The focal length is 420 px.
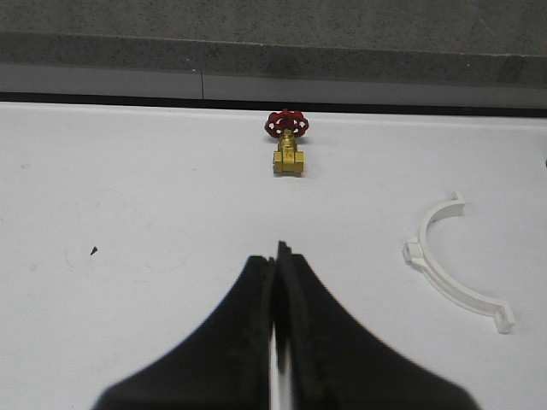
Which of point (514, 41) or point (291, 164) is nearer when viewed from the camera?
point (291, 164)

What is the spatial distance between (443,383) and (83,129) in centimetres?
52.9

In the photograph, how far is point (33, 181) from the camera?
0.45 m

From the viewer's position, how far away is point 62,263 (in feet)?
1.26

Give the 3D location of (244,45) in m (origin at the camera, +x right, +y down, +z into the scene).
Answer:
(-0.035, -0.163, 0.489)

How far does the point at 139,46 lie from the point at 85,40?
6.0 cm

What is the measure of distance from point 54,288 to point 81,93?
0.28 metres

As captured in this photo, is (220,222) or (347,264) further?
(220,222)

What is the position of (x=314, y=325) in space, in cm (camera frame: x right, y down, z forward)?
(0.8, 2.7, 8.1)

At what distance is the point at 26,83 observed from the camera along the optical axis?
1.735 ft

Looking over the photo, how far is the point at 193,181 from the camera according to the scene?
464mm

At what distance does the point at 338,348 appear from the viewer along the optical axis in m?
0.07

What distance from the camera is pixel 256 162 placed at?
49.1cm

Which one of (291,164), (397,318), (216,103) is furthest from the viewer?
(216,103)

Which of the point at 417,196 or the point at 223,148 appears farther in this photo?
the point at 223,148

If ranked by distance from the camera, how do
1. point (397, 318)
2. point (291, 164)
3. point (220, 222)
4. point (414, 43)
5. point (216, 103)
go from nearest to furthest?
point (397, 318) → point (220, 222) → point (291, 164) → point (414, 43) → point (216, 103)

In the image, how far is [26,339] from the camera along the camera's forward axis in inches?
13.19

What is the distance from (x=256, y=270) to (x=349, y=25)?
0.49m

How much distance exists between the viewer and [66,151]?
485mm

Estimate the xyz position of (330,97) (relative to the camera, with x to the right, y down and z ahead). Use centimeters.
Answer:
(7.5, -11.8, 56.1)

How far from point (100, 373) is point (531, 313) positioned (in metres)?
0.37

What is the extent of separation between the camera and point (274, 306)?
117mm
